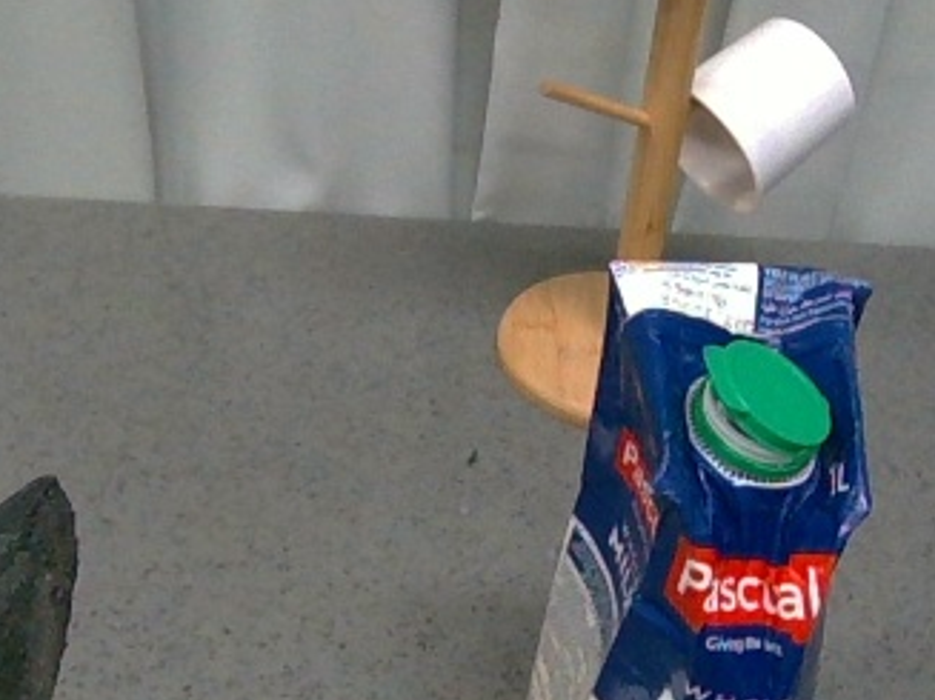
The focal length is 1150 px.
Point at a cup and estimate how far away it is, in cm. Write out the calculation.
Position in the image: (770, 95)
Endpoints: (686, 174), (826, 43)
Size in pixels = sqrt((826 - 686)**2 + (174 - 43)**2) = 192 px
Actual size ~ 8.7 cm
Distance from the camera = focal length * actual size / size in pixels = 1150 * 8.7 / 192 = 52.1 cm
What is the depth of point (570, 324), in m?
0.602
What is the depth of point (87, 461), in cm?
51.2
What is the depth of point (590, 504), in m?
0.331
